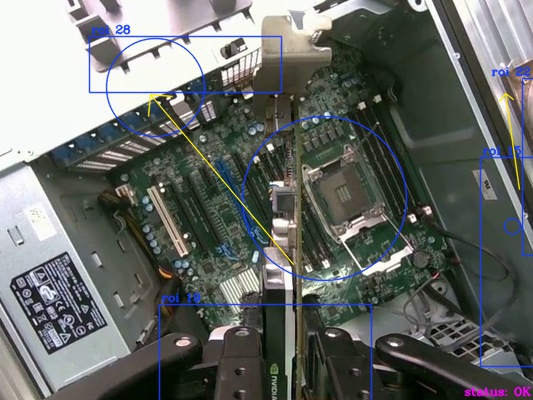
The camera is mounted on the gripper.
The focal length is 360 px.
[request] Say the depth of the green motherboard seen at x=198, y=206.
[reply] Close to 15.8 in.
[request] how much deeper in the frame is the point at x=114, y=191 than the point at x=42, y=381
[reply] That's about 5.4 in.
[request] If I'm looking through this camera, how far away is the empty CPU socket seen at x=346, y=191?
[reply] The camera is 16.5 in from the empty CPU socket seen at x=346, y=191.
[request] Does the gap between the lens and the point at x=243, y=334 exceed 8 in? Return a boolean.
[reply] false
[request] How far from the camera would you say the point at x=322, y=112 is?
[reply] I'd estimate 16.3 in.
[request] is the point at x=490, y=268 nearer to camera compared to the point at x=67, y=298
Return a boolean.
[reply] false
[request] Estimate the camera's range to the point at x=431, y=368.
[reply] 3.6 in or so.
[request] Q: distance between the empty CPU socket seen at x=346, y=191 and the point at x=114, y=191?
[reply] Around 10.5 in, point to point.
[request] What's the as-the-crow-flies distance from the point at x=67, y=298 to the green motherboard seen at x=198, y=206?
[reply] Around 6.8 in, point to point.
